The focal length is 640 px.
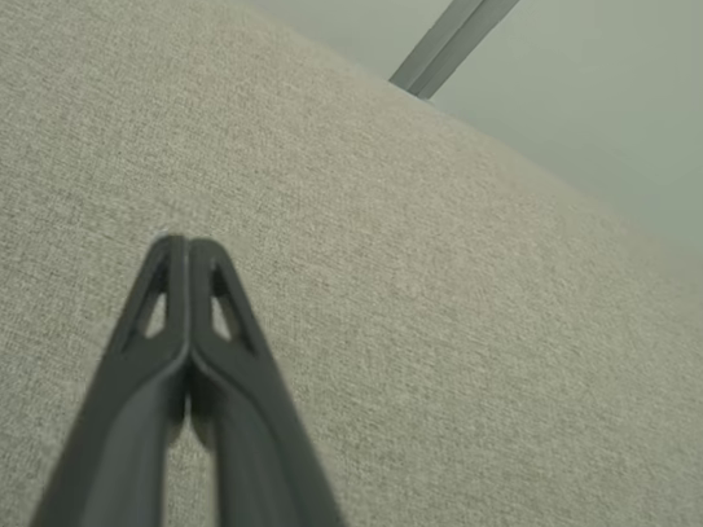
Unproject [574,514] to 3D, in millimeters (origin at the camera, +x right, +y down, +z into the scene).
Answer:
(82, 95, 277)

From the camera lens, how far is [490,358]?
303 millimetres

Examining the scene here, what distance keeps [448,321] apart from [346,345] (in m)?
0.064

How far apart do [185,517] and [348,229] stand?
6.25 inches

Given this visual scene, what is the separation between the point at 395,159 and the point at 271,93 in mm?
81

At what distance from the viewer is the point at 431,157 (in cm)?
41.0

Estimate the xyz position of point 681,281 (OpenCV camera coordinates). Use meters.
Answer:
(0.230, 0.011, 0.534)

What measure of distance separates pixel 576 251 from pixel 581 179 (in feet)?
1.853

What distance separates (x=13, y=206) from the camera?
19.4cm

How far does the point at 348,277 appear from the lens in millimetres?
279

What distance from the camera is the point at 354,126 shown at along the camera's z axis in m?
0.375

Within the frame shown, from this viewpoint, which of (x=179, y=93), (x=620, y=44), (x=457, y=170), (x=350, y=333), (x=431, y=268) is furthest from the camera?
(x=620, y=44)

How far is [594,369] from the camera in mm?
351

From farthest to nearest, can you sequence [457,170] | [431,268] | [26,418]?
[457,170] > [431,268] > [26,418]

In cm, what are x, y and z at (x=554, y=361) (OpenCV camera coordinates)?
(9.0, 4.5, 33.4)

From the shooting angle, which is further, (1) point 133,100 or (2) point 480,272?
(2) point 480,272

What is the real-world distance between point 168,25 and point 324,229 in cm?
14.9

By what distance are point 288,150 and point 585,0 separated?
60.9 centimetres

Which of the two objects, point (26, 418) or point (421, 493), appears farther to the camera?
point (421, 493)

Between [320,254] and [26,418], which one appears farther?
[320,254]

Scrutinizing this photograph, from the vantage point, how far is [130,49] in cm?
29.0

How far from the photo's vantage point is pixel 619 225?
1.786 feet

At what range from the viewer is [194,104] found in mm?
291
